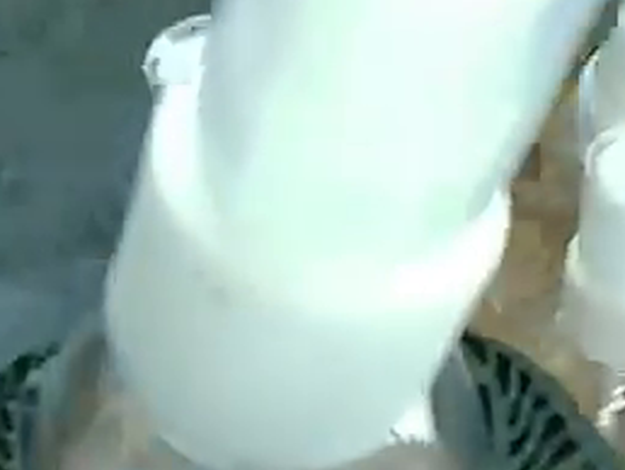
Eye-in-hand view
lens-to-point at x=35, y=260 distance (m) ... 0.324
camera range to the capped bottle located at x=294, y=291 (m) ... 0.079
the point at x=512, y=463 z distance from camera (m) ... 0.104
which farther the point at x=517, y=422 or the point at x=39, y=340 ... point at x=39, y=340
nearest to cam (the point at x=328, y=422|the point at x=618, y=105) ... point at x=328, y=422
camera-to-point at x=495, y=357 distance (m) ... 0.117
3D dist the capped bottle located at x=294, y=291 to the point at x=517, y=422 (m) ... 0.038
